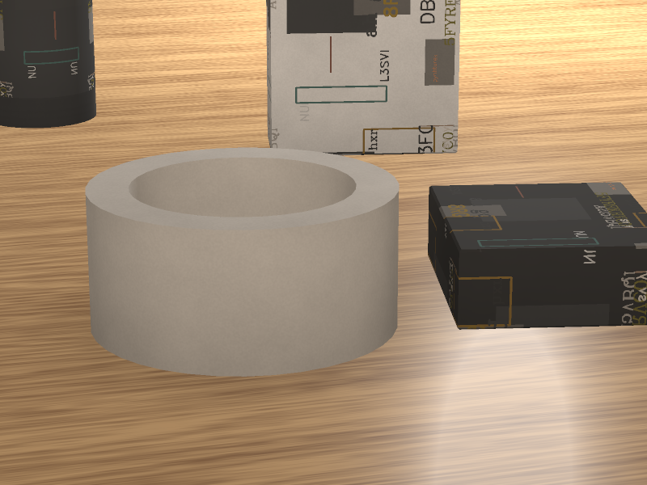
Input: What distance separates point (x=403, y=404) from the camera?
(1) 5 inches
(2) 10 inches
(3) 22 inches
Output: 3
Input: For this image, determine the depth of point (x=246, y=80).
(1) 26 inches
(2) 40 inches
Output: 2
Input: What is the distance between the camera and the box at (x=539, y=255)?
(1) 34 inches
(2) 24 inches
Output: 2
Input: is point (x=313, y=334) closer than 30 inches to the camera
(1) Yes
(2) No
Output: 1
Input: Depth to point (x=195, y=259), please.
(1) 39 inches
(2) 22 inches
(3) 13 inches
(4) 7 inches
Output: 2
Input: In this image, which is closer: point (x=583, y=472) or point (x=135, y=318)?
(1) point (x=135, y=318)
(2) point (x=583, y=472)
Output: 2
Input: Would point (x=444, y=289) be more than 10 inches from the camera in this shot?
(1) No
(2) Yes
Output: 2
